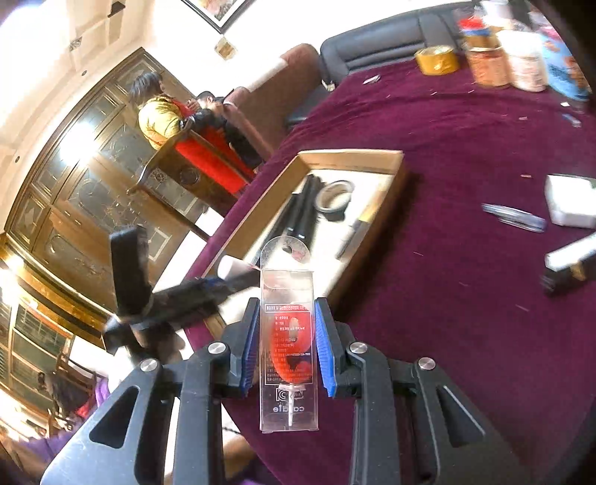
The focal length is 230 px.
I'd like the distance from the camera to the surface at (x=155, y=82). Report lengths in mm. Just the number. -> 926
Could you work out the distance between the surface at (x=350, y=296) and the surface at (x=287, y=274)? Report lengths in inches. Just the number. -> 4.2
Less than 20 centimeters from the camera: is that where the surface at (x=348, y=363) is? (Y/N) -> Y
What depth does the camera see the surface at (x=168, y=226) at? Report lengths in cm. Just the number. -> 281.4
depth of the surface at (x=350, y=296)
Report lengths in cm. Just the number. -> 21.2
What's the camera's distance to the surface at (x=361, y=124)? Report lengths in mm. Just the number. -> 372
